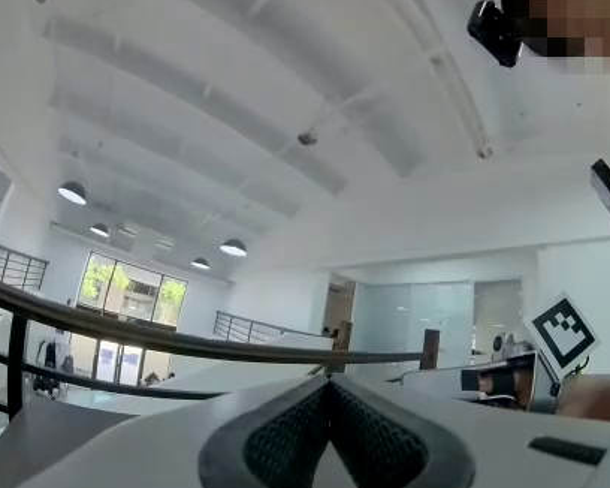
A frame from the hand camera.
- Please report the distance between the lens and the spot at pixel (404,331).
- 4.85m
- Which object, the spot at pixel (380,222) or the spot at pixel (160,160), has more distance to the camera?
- the spot at pixel (160,160)
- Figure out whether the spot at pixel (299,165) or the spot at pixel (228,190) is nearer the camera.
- the spot at pixel (299,165)
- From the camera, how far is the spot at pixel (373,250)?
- 3.86m
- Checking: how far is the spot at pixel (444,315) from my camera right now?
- 4.33m
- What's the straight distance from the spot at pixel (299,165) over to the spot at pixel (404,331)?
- 4.41m
